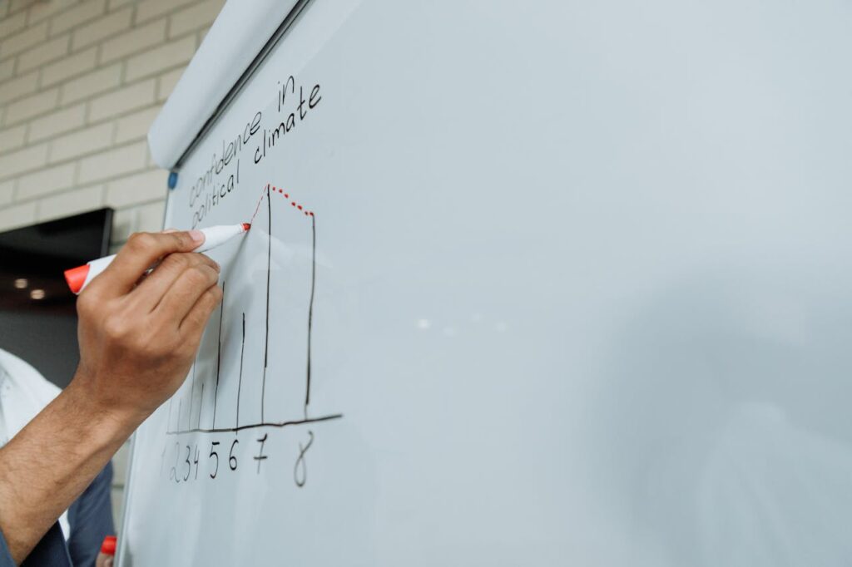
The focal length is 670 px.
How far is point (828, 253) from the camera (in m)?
0.209
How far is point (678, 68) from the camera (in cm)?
24.0
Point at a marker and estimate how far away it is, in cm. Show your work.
Position in the image: (102, 263)
Endpoints: (65, 280), (250, 225)
Size in the image = √((250 - 65)² + (280 - 225)²) = 193 px
True size ≈ 13.0 cm
Distance from the camera = focal length · true size / size in the image = 670 · 13.0 / 193 = 45.1 cm
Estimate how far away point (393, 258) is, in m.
0.324
